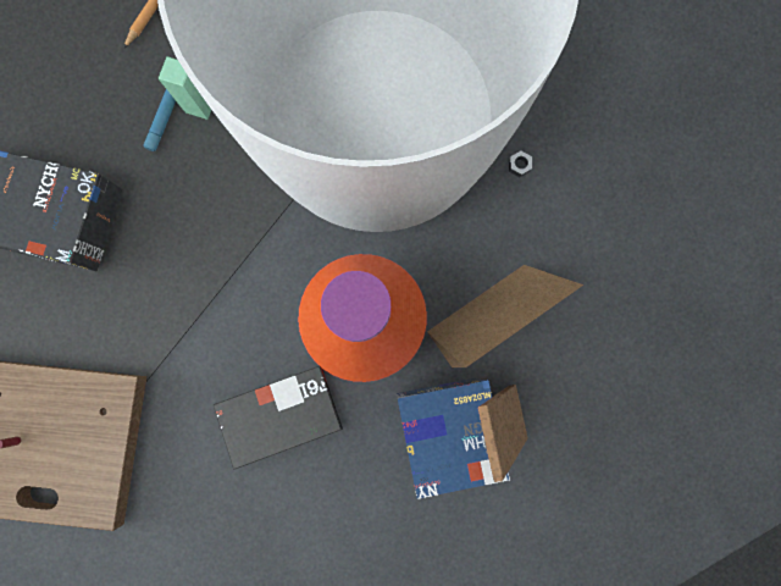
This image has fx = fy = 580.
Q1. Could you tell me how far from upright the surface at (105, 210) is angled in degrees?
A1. 0°.

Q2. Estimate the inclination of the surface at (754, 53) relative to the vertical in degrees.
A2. 90°.

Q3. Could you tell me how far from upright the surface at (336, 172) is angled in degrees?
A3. 0°.

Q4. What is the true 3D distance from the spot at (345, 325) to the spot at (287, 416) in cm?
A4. 19.4 centimeters.

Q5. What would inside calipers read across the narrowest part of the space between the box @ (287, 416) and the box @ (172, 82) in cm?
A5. 21.1 centimeters.

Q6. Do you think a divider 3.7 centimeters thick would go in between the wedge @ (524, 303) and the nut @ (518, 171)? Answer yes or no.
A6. Yes.

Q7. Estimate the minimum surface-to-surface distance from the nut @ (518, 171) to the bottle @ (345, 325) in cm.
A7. 13.0 centimeters.

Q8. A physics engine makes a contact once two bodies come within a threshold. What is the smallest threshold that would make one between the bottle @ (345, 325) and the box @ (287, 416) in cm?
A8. 1.1 centimeters.

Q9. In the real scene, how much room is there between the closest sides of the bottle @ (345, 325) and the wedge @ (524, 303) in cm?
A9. 0.8 centimeters.

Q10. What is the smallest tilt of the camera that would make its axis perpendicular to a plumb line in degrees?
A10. 83°.

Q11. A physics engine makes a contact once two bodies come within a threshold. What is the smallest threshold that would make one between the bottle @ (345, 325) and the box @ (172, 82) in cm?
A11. 17.7 centimeters.

